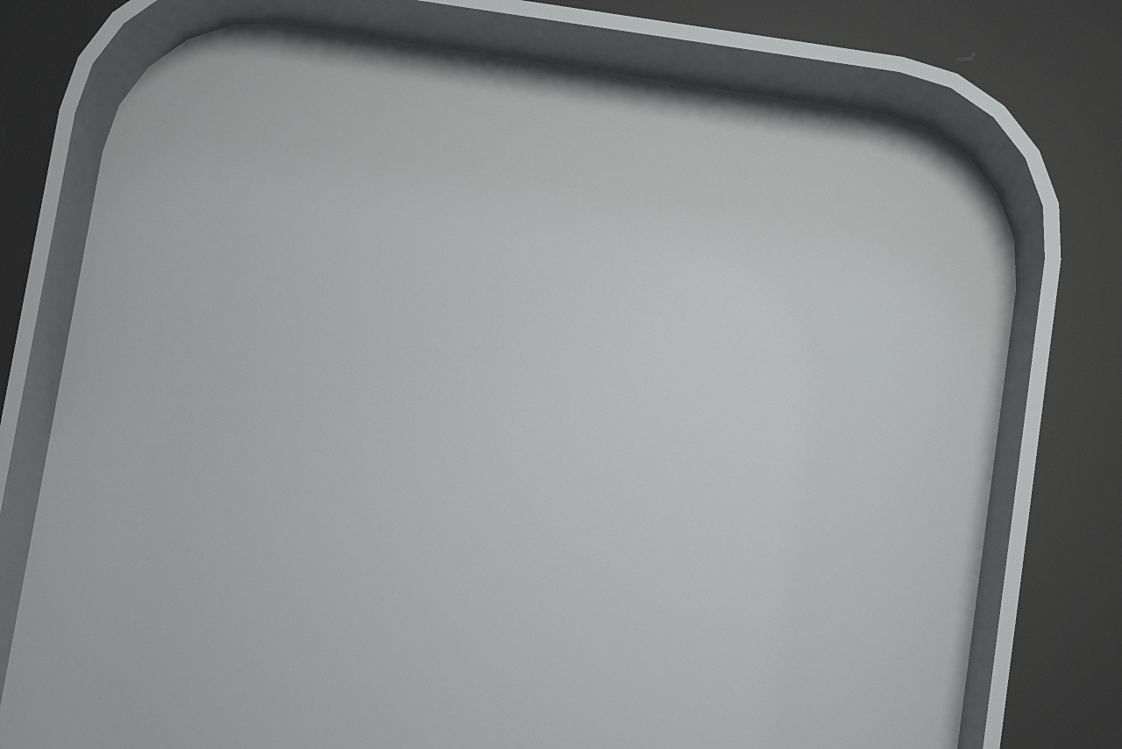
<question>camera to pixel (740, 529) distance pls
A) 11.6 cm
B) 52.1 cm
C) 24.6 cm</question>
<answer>B</answer>
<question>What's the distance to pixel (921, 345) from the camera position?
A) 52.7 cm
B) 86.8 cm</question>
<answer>A</answer>
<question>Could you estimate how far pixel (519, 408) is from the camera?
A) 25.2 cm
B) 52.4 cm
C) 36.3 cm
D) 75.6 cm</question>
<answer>B</answer>
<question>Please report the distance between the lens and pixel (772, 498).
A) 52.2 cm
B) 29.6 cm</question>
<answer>A</answer>
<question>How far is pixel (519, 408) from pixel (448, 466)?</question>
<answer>1.8 cm</answer>
